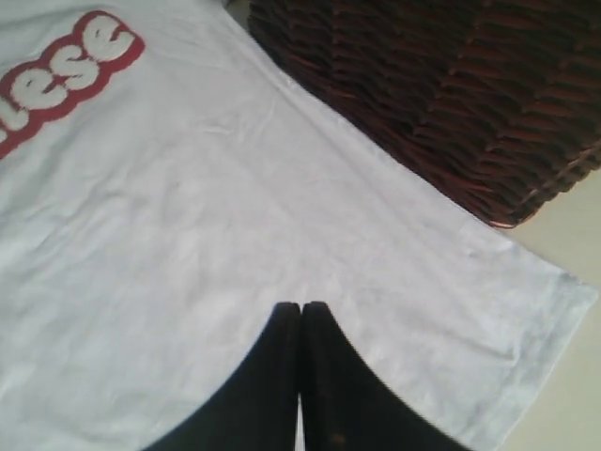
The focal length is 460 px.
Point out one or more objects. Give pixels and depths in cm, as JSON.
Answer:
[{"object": "shirt", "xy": [189, 216], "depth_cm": 35.0}]

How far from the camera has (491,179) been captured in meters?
0.323

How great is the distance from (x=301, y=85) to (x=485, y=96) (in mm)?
170

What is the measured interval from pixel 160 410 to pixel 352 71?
10.42 inches

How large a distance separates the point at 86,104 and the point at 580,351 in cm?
41.6

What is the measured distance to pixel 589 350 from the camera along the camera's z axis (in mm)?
327

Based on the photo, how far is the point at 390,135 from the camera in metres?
0.359

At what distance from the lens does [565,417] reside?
310 mm

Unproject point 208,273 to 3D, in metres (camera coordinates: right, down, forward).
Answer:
(-0.065, 0.049, 0.334)

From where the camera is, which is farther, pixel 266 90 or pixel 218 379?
pixel 266 90

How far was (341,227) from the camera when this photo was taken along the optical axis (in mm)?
353

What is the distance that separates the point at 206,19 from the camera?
1.402ft

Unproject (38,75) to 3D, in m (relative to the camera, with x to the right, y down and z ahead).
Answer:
(-0.210, -0.106, 0.378)

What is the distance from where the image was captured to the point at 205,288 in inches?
12.96

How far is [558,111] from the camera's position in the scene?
0.797 ft

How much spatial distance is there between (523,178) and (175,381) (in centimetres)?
26.0

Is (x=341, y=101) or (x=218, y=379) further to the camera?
(x=341, y=101)
